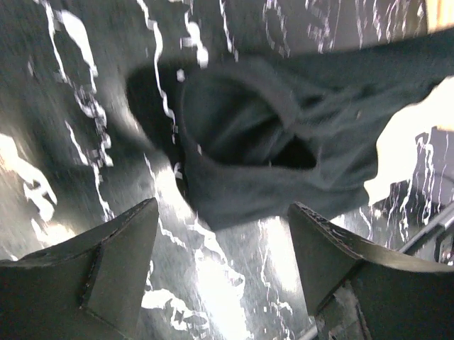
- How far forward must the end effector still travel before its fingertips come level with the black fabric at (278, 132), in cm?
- The black fabric at (278, 132) is 6.7 centimeters ahead.
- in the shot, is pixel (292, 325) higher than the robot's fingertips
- No.
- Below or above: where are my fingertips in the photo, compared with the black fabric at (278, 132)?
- In the photo, the fingertips are below the black fabric at (278, 132).
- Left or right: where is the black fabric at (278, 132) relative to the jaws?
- Easy: right.
